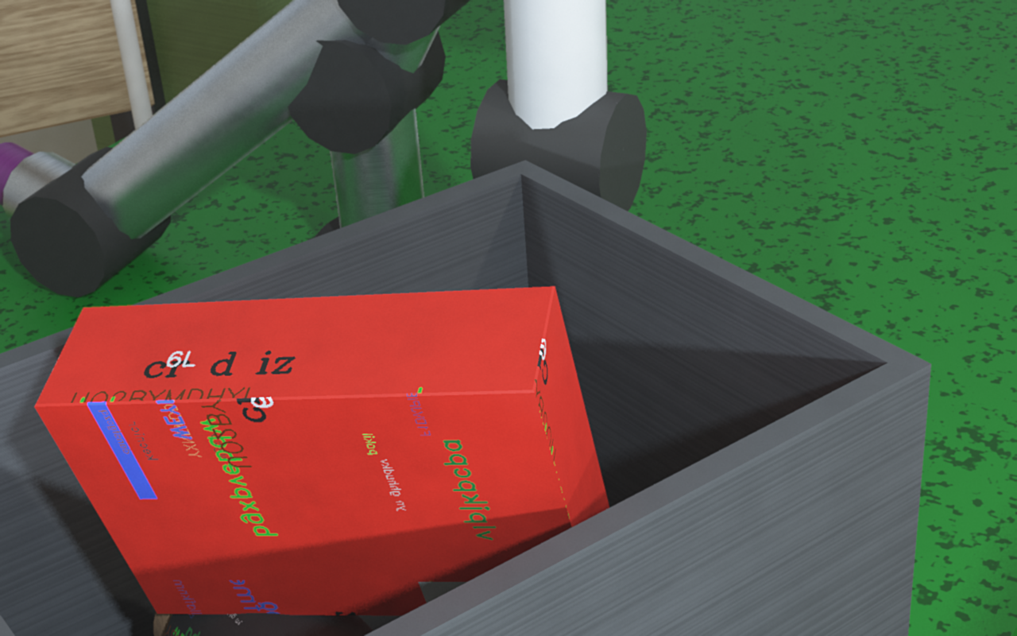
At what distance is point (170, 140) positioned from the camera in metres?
1.185

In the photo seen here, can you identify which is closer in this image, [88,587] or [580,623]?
[580,623]

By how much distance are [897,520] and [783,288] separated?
19.32 inches

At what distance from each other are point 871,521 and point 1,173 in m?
0.849

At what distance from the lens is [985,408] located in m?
1.044

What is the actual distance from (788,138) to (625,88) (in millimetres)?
202

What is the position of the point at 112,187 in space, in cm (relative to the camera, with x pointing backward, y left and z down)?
(-121.5, 30.8, -10.2)

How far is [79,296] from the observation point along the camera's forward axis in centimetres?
125.1

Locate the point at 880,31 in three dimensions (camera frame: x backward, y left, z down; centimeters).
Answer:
(-165.9, -39.6, -30.4)

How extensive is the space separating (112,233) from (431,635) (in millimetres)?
745

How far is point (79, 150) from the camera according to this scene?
10.494ft

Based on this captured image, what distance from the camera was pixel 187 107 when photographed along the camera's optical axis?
1178 mm

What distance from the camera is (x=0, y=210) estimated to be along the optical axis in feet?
4.637

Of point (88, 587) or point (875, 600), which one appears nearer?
point (875, 600)

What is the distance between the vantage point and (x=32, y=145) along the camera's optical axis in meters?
3.155

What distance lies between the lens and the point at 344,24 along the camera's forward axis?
1.111 m

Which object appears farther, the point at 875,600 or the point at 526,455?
the point at 875,600

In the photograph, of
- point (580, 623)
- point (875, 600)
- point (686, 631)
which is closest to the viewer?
point (580, 623)

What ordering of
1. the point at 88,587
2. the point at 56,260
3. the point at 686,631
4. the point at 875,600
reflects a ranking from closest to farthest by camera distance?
the point at 686,631, the point at 875,600, the point at 88,587, the point at 56,260

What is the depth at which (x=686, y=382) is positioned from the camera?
82.8cm

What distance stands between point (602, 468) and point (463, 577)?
0.872ft

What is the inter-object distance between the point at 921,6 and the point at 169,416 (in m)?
1.294

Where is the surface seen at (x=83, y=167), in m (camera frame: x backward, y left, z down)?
(-1.258, 0.342, -0.121)
